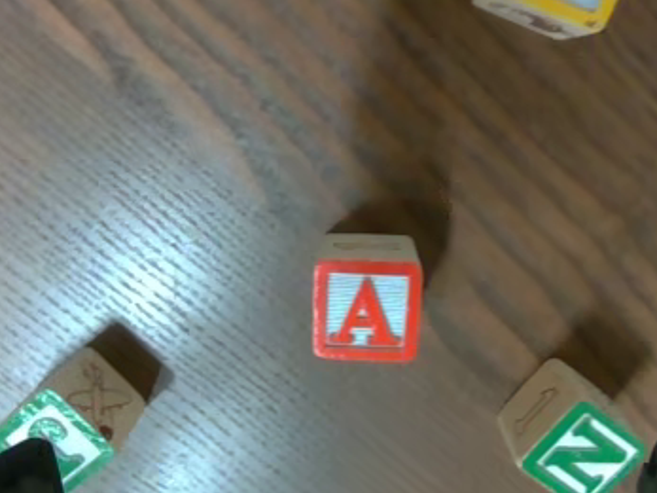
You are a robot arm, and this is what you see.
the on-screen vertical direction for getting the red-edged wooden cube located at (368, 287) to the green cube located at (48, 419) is down
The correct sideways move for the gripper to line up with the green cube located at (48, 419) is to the left.
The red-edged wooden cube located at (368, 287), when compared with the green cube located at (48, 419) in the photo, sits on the right.
